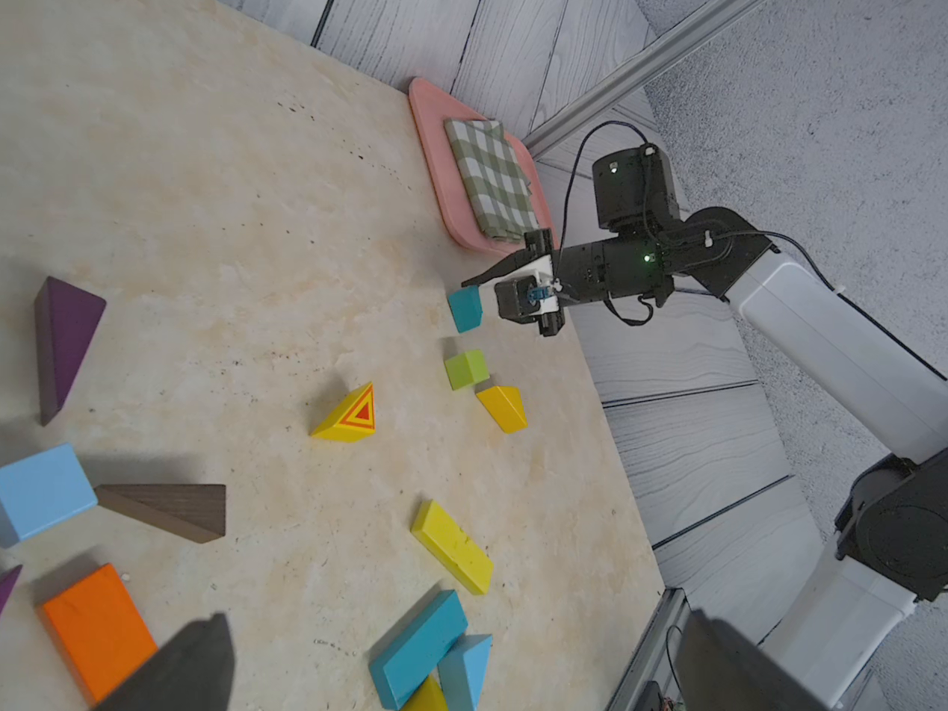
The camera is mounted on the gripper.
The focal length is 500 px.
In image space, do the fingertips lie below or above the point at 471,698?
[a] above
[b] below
[a]
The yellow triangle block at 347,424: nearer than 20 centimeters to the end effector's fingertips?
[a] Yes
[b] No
[b]
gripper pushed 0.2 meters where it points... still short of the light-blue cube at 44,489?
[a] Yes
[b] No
[b]
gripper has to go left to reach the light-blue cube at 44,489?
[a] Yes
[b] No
[a]
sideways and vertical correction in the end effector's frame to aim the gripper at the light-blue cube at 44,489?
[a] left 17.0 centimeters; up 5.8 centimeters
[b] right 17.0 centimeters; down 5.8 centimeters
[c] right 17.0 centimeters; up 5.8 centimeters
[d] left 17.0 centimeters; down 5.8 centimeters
[d]
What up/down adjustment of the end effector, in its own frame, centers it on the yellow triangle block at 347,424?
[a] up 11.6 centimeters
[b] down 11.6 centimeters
[b]
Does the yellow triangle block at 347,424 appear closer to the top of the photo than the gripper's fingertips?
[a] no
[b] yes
[b]
